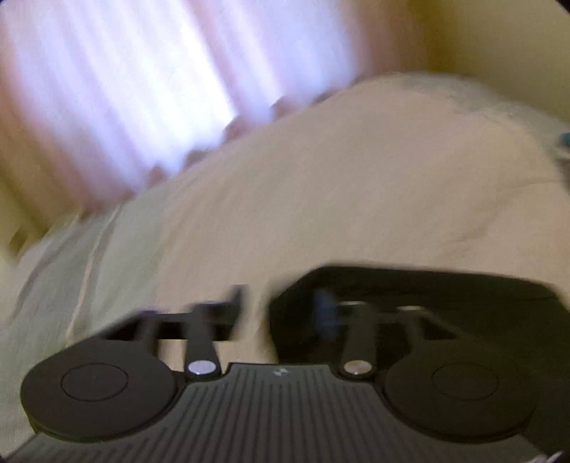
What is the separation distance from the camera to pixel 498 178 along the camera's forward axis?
34.7 cm

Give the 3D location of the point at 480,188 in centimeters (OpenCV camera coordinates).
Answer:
(33.5, -6.1, 35.4)

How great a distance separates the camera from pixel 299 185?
54.0 cm

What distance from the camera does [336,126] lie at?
0.68 m

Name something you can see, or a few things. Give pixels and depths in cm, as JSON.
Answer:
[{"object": "cream-white bedcover", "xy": [338, 185], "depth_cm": 49.5}]

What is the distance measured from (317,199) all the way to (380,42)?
909mm

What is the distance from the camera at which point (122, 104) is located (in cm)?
78.0

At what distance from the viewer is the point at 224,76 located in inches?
33.09

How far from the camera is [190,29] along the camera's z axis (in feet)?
2.29

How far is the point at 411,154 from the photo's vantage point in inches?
18.85

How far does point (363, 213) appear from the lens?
0.42 meters

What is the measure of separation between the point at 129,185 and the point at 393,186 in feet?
3.22

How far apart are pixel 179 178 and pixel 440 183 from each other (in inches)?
28.36

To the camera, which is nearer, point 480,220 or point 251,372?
point 251,372

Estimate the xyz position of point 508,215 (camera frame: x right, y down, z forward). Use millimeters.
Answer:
(351, -15, 302)

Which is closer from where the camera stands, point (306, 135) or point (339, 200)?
point (339, 200)

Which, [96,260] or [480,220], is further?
[96,260]

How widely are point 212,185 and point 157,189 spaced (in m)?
0.26
